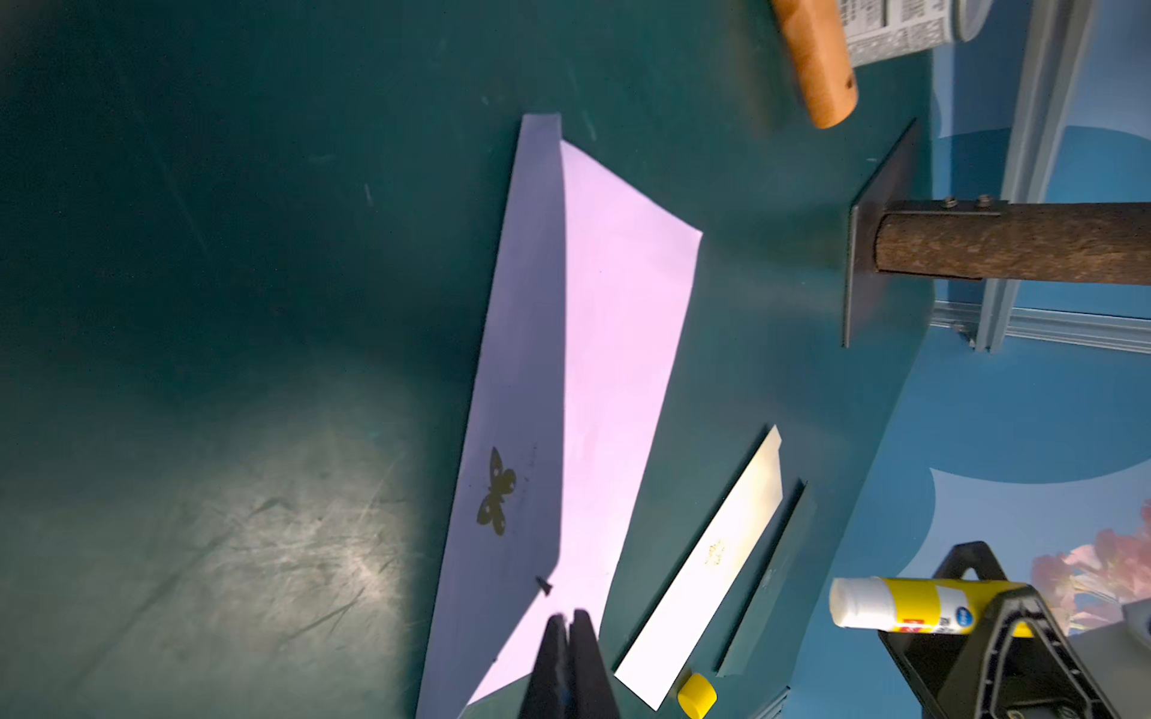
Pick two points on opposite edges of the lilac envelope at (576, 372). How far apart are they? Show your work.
Actual size ≈ 22.1 cm
Opposite edges: (521, 676), (612, 174)
Size in pixels = √((612 − 521)² + (676 − 174)²) = 510 px
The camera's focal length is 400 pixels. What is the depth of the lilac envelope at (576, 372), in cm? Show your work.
Depth = focal length × actual size / size in pixels = 400 × 22.1 / 510 = 17.3 cm
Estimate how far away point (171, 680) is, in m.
0.107
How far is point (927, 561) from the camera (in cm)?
64.5
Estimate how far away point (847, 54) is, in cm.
19.5
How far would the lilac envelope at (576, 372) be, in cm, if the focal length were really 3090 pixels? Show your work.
Depth = focal length × actual size / size in pixels = 3090 × 22.1 / 510 = 133.9 cm
